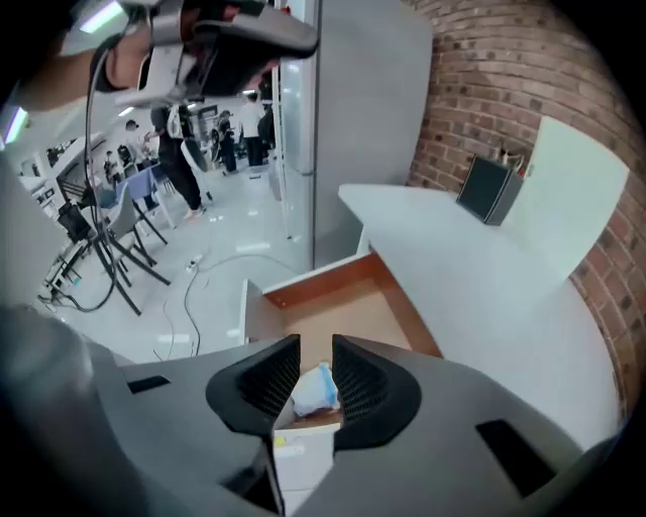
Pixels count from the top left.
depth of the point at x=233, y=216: 1.410 metres
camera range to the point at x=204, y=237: 1.179 metres
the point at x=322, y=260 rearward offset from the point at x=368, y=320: 0.513 metres
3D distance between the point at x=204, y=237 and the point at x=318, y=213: 1.176 metres
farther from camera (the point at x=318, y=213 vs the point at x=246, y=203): the point at x=246, y=203
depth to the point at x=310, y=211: 0.610 metres
